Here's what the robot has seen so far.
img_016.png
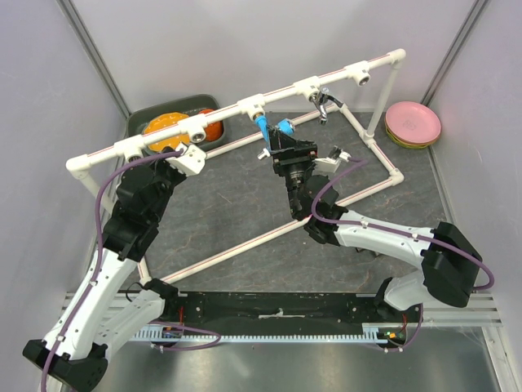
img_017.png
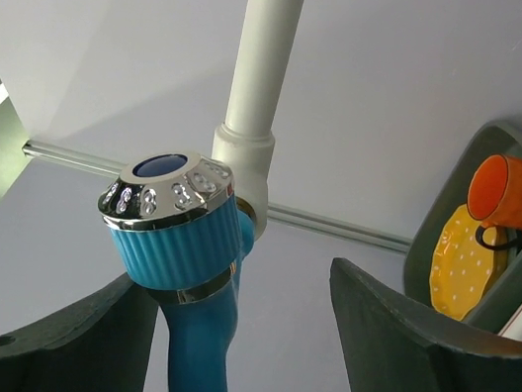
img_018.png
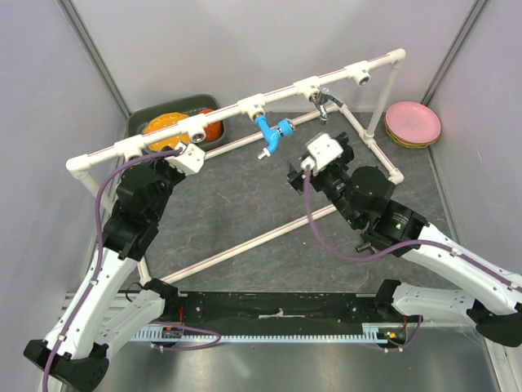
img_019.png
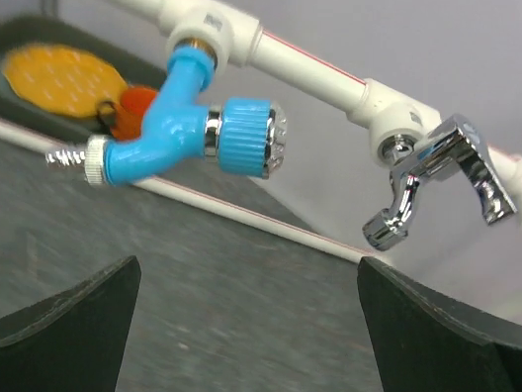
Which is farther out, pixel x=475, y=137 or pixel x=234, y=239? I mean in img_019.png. pixel x=234, y=239
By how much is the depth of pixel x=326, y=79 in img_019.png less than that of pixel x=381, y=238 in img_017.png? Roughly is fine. 59 centimetres
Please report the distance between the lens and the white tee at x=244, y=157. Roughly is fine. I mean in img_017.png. 20 centimetres
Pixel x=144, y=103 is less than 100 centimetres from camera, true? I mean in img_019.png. yes
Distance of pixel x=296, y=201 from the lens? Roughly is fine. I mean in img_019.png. 77 centimetres
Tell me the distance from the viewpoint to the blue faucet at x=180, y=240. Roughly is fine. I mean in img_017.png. 10 centimetres
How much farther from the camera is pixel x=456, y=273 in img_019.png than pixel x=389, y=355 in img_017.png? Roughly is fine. 60 centimetres
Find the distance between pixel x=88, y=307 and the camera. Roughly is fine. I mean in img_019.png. 10 centimetres
